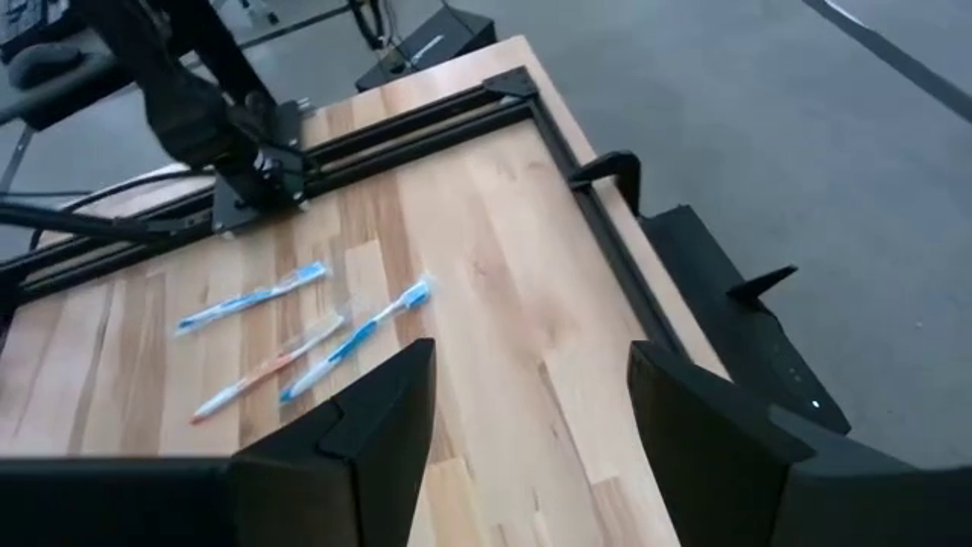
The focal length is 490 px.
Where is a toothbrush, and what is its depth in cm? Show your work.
Location: (413, 297)
Opposite edges: (281, 401), (429, 284)
Size in pixels = sqrt((429 - 281)^2 + (401 - 284)^2) = 189 px
True size ≈ 18.6 cm
Distance = focal length * true size / size in pixels = 490 * 18.6 / 189 = 48.2 cm
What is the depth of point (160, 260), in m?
0.636
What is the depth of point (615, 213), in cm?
51.9
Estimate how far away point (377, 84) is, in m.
1.718
